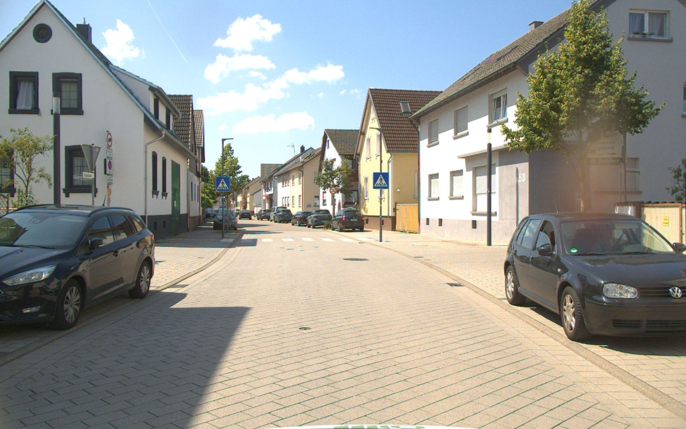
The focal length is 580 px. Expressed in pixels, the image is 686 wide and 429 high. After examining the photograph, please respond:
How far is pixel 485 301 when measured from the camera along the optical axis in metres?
9.65

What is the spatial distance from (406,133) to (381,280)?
1134 inches

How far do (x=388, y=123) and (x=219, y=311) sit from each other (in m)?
33.0

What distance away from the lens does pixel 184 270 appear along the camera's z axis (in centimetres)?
1452

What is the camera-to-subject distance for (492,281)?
39.0ft

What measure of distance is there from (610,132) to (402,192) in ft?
78.4

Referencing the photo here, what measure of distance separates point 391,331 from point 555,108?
10.4 m

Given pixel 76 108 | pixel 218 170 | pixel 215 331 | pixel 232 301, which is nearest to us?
pixel 215 331

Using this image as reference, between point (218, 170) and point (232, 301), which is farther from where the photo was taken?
point (218, 170)

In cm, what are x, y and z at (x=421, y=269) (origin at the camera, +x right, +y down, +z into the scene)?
(185, 141, 1466)

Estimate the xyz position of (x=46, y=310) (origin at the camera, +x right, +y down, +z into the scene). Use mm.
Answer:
(-3534, 1108, 6758)

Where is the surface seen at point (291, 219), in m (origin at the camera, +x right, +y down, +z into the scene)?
(-6.97, 0.96, 70.16)

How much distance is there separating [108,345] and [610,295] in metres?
5.62

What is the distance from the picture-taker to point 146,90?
80.8 ft

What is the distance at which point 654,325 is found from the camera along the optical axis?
623cm

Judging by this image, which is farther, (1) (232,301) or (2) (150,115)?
(2) (150,115)

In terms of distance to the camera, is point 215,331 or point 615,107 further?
point 615,107

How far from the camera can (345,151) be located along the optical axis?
2074 inches

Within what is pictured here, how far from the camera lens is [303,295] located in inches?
388

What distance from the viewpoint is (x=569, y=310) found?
278 inches

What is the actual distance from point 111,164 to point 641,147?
21.0 m

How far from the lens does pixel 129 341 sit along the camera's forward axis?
667 cm

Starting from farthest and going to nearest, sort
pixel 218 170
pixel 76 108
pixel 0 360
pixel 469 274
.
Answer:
1. pixel 218 170
2. pixel 76 108
3. pixel 469 274
4. pixel 0 360
